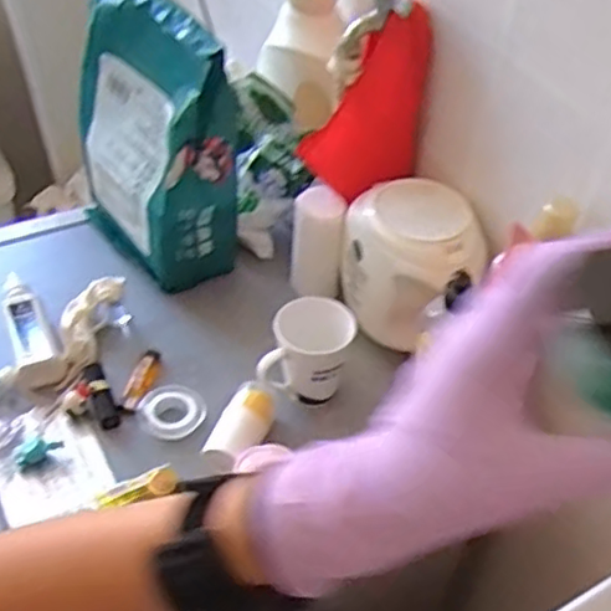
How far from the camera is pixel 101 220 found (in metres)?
1.023

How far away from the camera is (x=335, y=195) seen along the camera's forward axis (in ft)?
2.899

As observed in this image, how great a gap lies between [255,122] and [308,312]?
1.032ft

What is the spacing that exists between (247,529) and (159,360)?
1.896 ft

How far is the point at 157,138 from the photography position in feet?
2.825

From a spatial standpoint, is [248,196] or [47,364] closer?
[47,364]

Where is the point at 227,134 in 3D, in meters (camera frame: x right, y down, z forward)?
(-0.082, -0.183, 0.822)

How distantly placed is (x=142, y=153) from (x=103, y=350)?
0.760 ft

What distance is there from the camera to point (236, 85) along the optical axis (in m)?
0.966

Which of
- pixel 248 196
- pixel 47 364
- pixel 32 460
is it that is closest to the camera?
pixel 32 460

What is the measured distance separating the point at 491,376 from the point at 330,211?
628 mm

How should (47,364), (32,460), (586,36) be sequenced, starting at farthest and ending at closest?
(47,364)
(32,460)
(586,36)

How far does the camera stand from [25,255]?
981 millimetres

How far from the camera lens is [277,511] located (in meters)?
0.282

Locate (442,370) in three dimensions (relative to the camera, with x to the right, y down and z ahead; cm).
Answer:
(5.2, 2.5, 27.1)

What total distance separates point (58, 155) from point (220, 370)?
121.4 centimetres

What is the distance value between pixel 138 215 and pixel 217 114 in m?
0.163

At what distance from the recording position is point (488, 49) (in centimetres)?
73.0

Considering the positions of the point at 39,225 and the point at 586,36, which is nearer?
the point at 586,36

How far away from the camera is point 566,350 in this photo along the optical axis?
243mm

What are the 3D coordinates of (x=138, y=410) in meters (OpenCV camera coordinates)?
(-0.176, 0.113, 0.786)

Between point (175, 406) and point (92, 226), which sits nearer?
point (175, 406)

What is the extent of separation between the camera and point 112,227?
101.1 centimetres
